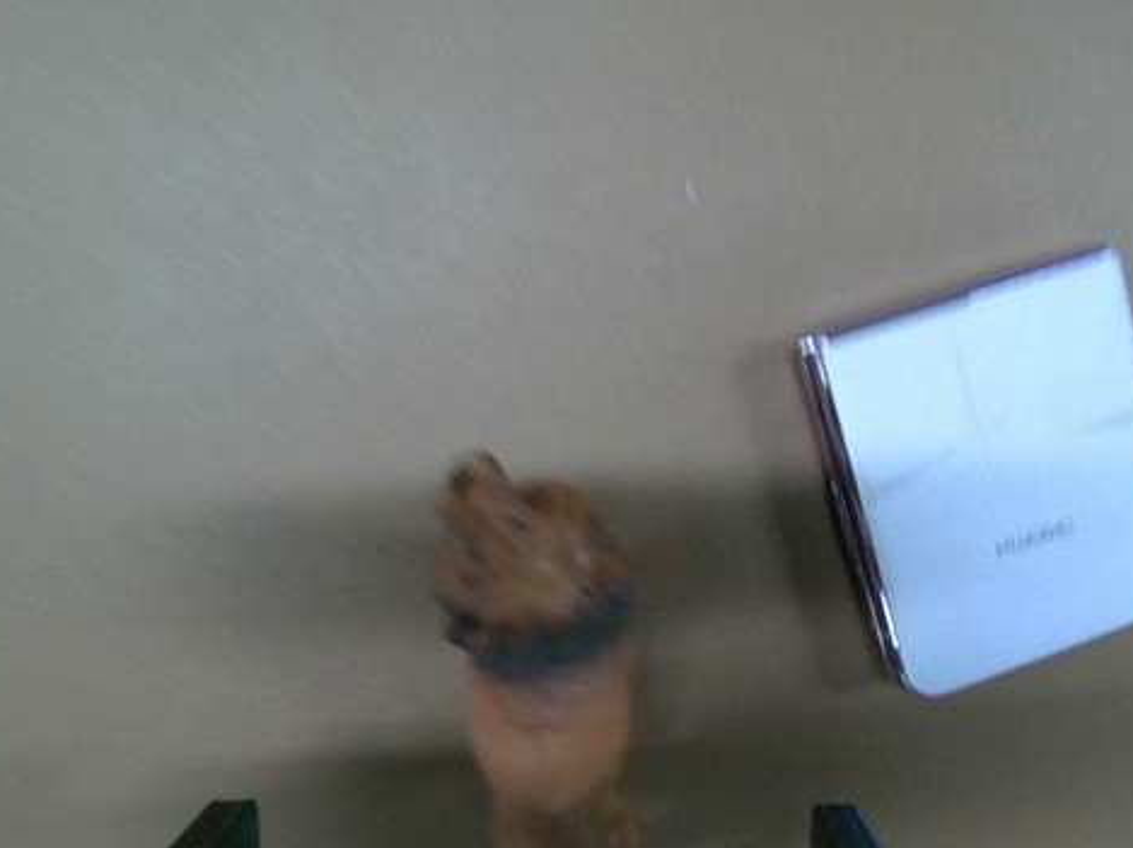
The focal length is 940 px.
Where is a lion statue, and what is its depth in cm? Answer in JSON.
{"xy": [537, 701], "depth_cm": 16.7}
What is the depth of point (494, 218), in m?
0.205
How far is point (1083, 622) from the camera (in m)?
0.214
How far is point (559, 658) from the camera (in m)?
0.164
